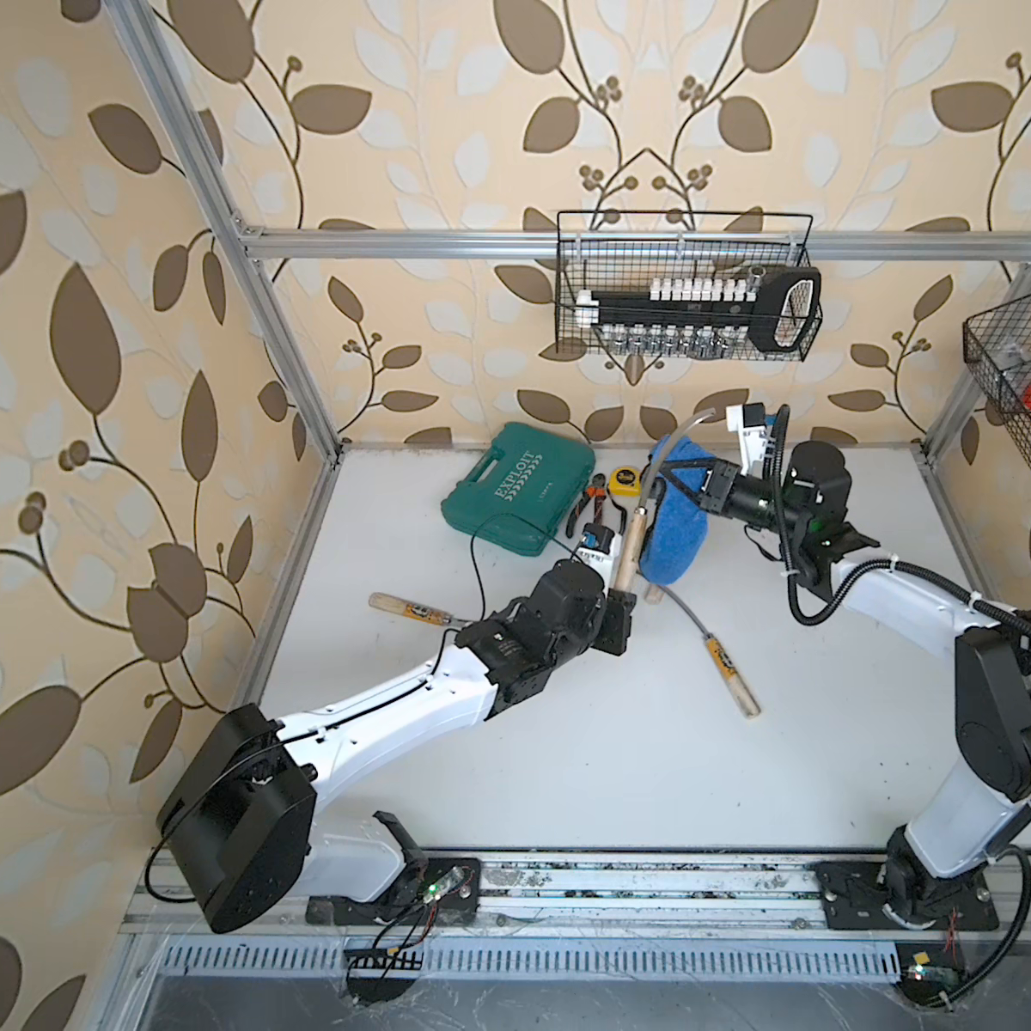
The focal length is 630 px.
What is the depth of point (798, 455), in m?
0.695
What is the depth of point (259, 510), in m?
1.021
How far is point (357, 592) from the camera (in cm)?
102.9
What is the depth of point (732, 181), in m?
0.882
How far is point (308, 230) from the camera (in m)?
0.936
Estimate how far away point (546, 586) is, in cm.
61.7
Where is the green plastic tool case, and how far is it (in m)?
(522, 493), 1.091 m
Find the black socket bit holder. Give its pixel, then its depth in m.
(774, 311), 0.853 m
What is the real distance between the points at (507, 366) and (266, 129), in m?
0.471
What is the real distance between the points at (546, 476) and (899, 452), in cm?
68.9
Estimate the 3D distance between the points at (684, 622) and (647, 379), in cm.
44.5
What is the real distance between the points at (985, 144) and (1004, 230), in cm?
14.6
